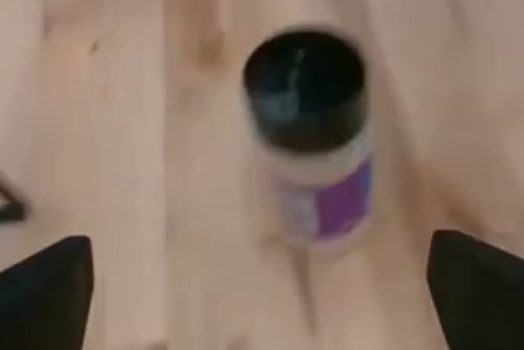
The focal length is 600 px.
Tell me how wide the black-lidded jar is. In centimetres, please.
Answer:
4.1
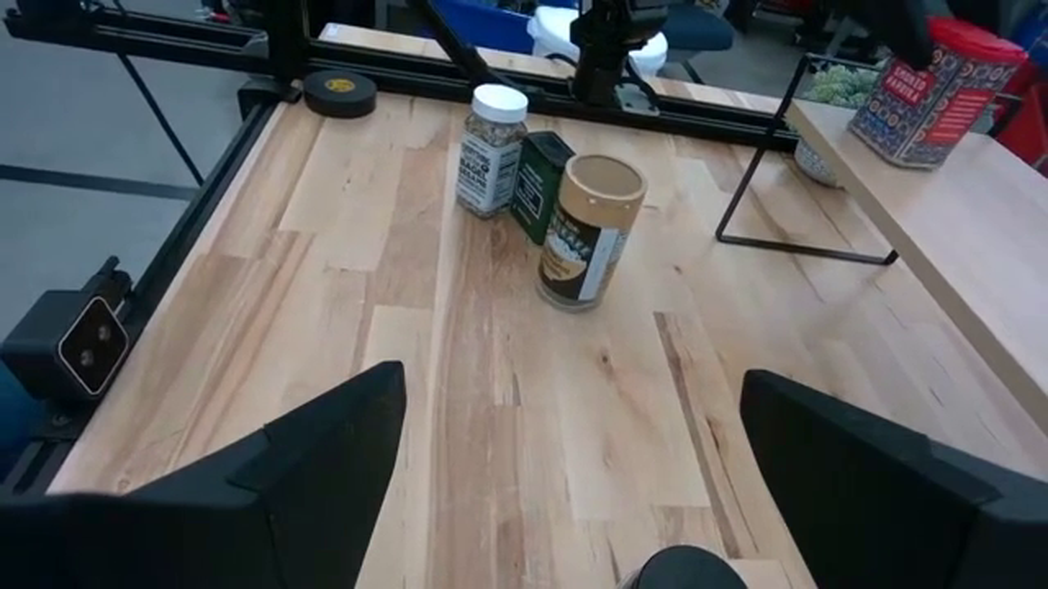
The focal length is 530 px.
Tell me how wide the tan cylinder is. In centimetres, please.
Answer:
5.5
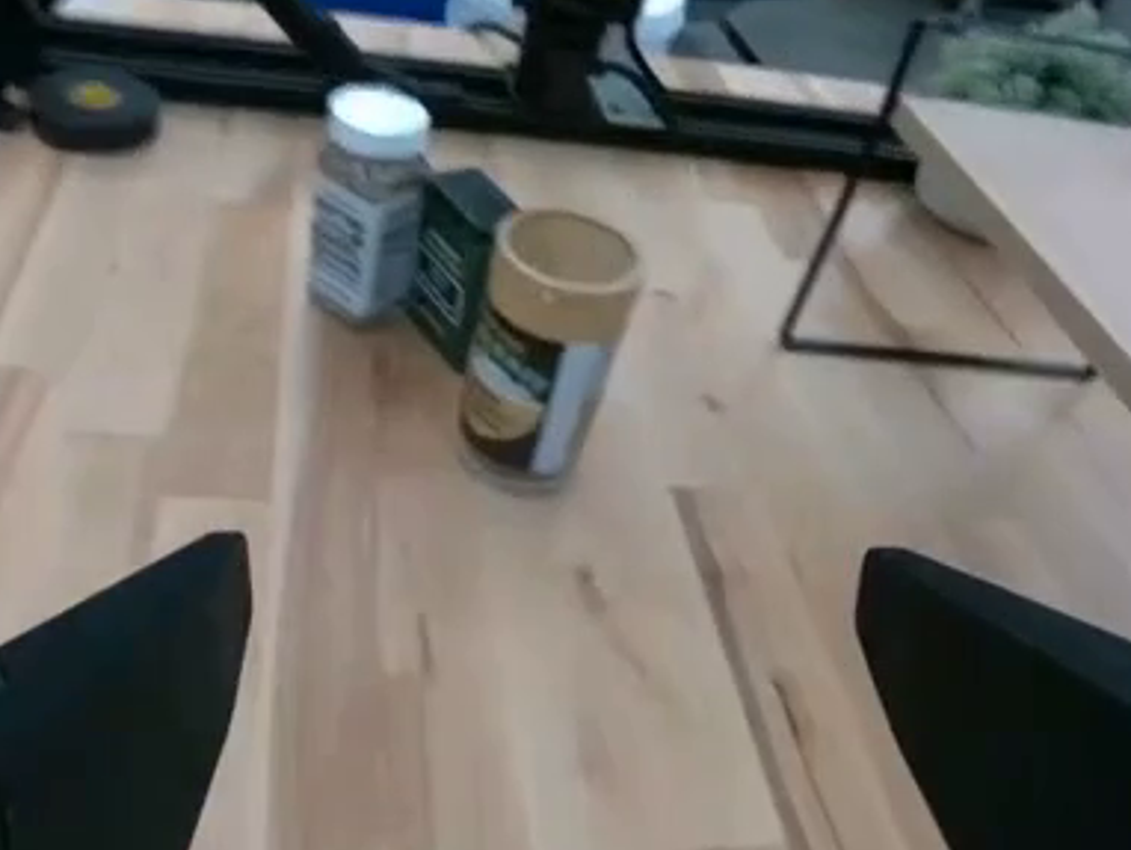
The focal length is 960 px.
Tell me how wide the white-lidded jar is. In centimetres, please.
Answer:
5.0
